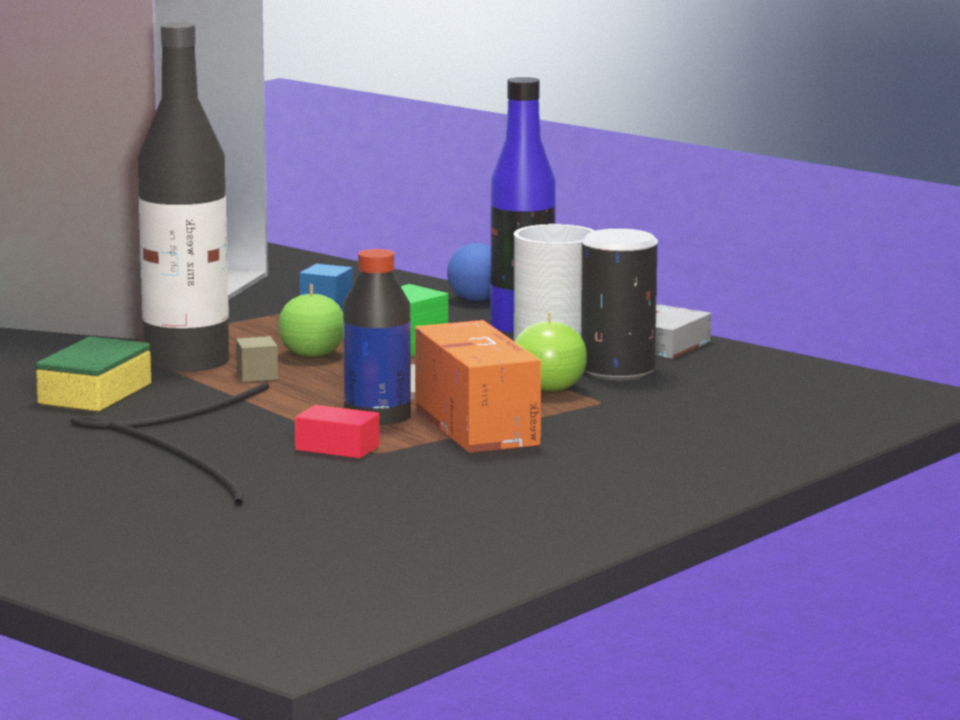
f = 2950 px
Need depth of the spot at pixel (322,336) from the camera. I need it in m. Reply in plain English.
I'd say 2.61 m.
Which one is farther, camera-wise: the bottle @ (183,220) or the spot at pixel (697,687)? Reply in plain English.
The spot at pixel (697,687) is the farther one.
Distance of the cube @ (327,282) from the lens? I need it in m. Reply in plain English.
Roughly 2.78 m from the viewpoint.
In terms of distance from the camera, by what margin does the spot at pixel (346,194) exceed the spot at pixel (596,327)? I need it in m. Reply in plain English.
Around 4.79 m deeper.
